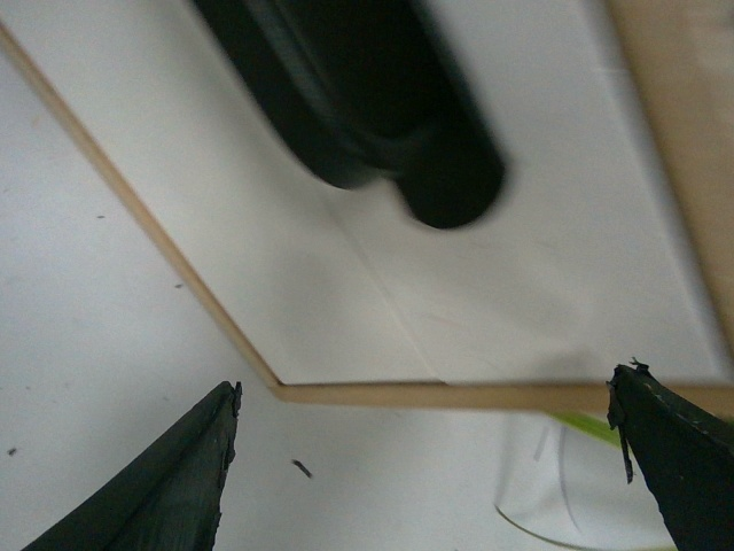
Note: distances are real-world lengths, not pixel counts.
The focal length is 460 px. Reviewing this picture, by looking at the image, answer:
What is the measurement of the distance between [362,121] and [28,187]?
0.572 feet

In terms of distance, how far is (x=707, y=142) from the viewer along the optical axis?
0.245 feet

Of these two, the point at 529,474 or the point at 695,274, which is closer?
the point at 695,274

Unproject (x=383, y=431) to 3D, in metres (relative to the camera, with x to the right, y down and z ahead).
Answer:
(0.010, 0.098, 0.297)

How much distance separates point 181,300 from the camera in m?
0.221

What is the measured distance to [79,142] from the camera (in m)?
0.198

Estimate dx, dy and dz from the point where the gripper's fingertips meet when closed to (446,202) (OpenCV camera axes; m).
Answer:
(0.011, -0.041, 0.007)

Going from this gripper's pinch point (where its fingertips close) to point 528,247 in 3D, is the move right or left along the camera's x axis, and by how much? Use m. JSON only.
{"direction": "right", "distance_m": 0.029}

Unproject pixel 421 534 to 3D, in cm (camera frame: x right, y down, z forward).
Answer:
(3.6, 16.9, 30.2)

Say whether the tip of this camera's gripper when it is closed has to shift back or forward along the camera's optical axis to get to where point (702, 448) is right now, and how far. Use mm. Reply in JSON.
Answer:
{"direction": "back", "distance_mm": 25}

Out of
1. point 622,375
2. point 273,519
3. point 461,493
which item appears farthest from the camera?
point 461,493

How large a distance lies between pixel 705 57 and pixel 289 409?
230mm

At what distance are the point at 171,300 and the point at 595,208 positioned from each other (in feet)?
0.624

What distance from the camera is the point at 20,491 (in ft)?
0.549

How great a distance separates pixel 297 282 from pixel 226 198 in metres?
0.039

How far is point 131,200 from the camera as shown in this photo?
204 mm

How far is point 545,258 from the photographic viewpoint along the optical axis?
103 mm

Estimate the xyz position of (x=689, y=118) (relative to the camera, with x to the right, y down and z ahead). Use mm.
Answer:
(53, -27, 74)

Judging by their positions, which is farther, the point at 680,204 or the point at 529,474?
the point at 529,474

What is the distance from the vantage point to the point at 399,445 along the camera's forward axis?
0.999 feet

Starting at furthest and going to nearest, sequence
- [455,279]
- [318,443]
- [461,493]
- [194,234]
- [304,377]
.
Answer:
[461,493] > [318,443] > [304,377] > [194,234] > [455,279]

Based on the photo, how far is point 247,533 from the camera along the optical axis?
0.223 m

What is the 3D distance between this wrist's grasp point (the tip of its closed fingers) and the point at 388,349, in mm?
59

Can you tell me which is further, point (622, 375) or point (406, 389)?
point (406, 389)

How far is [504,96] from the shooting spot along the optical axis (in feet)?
0.286

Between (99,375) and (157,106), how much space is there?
0.376 feet

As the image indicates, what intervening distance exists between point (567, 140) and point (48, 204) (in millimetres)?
201
